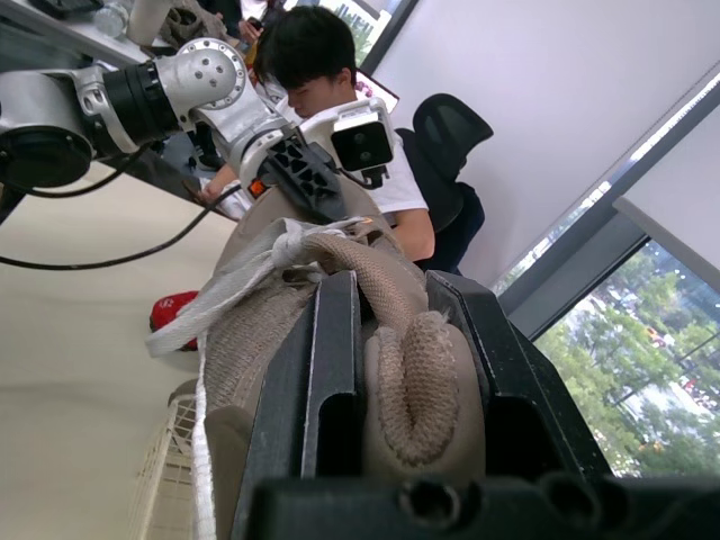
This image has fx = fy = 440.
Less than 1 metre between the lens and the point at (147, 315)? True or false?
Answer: True
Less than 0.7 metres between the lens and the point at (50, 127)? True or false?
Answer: True
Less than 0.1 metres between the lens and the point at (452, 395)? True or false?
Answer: True
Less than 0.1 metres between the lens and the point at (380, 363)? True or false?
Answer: True
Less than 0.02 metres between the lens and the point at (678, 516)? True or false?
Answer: False
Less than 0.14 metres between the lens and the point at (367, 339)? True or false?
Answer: True
